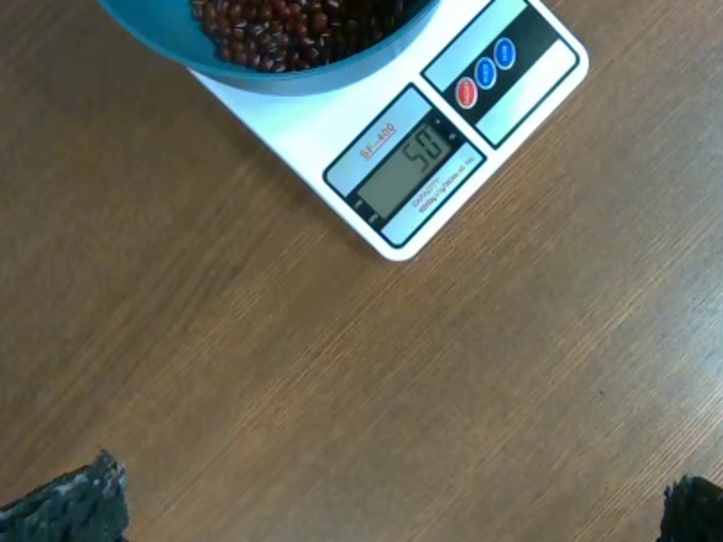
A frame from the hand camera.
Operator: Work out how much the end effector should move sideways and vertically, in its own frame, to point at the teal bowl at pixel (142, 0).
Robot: Left by 11.3 centimetres, up by 7.8 centimetres.
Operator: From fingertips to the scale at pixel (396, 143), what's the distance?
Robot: 23.4 centimetres.
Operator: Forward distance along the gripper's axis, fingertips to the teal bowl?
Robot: 21.1 centimetres.
